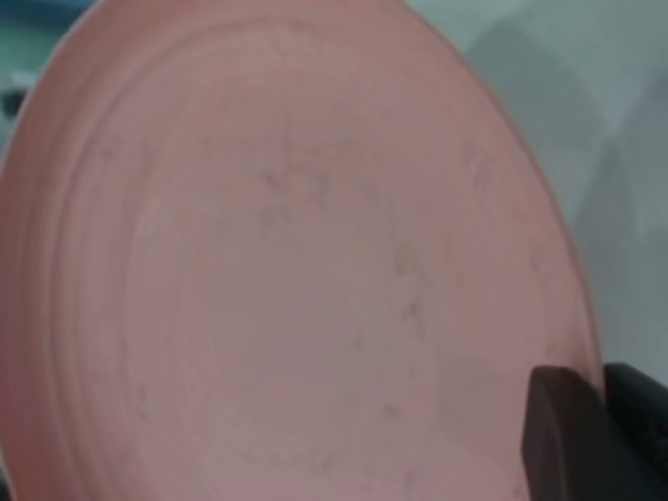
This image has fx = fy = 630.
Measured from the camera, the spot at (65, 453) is 22.1 centimeters away.
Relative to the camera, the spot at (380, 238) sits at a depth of 16.4 centimeters.
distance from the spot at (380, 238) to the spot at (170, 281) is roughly 8.4 centimeters
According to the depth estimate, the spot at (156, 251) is 21.7 centimeters from the camera.
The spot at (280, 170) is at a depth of 18.4 centimeters.
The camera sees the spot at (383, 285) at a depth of 16.4 centimeters.
